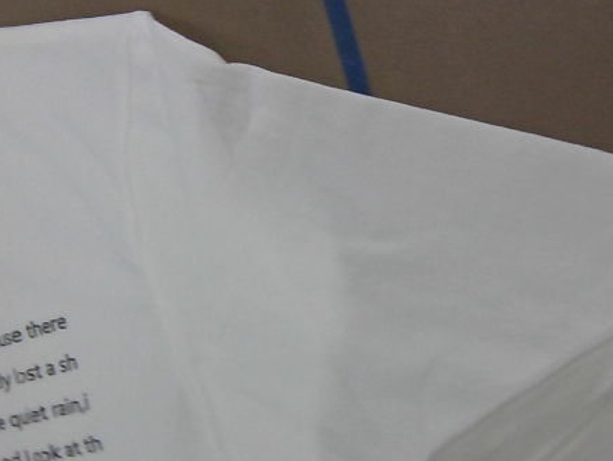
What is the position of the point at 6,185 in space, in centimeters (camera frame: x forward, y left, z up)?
(36.9, 17.0, 2.6)

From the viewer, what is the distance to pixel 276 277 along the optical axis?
308 mm

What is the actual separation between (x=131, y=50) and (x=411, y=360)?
20.9 cm

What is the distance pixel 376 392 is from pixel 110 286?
0.151m

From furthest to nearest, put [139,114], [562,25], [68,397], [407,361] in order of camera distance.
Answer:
[68,397] → [139,114] → [407,361] → [562,25]

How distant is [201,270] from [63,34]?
5.98 inches

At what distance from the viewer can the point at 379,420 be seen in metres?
0.290

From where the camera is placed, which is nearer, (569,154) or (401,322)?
(569,154)

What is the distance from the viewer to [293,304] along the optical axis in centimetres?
30.6

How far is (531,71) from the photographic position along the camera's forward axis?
0.856 feet

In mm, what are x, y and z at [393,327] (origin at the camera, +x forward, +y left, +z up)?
(288, -39, -43)

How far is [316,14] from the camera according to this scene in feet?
0.971

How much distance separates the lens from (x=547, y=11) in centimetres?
25.8

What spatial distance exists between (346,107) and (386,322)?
0.100 meters

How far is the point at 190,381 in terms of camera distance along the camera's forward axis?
32.5cm

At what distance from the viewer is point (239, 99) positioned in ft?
1.027

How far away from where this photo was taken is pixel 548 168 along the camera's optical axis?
0.853 ft

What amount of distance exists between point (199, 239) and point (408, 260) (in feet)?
0.351

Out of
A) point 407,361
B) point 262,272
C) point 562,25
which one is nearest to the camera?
point 562,25

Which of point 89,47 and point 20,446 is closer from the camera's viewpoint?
point 89,47

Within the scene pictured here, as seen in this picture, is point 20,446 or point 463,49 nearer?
point 463,49

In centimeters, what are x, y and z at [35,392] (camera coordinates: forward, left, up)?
(36.5, 15.1, -9.0)

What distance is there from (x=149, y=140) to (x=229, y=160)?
0.153 ft
